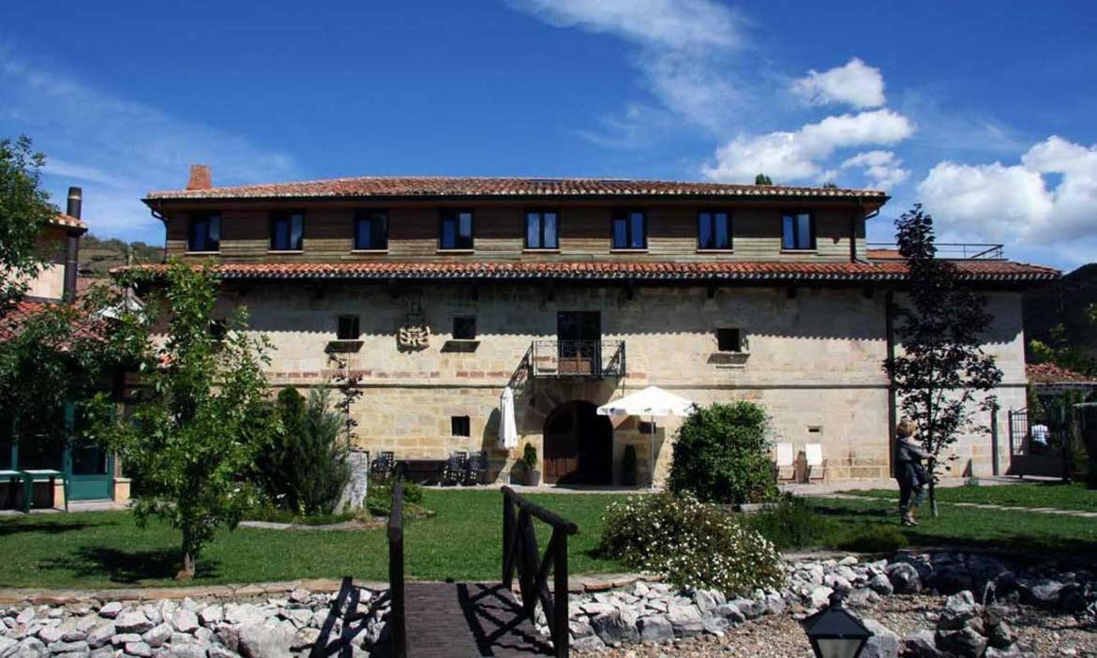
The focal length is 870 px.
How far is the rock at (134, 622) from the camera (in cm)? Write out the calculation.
Edge pixels: (115, 626), (152, 622)
Physical span ≈ 38.2 cm
Span in the image = √((152 − 115)² + (626 − 622)²) = 37 px
Depth = focal length × physical span ÷ span in the image = 870 × 38.2 ÷ 37 = 898.2 cm
